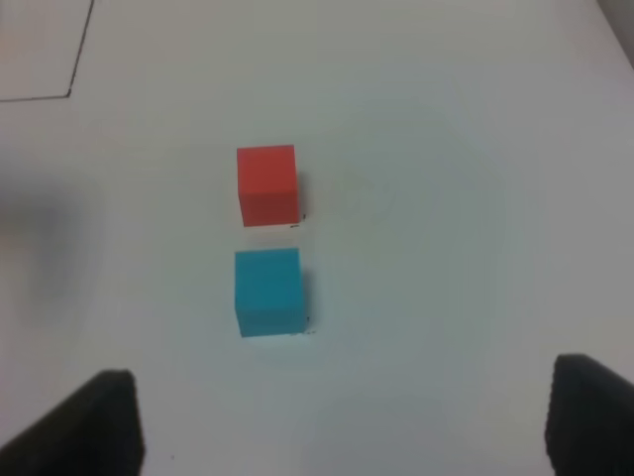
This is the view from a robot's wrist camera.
1. Please check if the red block at (267, 176)'s width goes beyond 9.3 cm. (Y/N)
N
2. camera to the red block at (267, 176) distance pls
[centimetres] A rough figure will do. Leave out the unit.
41
3. the blue block at (269, 288) how wide
[centimetres] A rough figure will do. Leave out the unit.
4
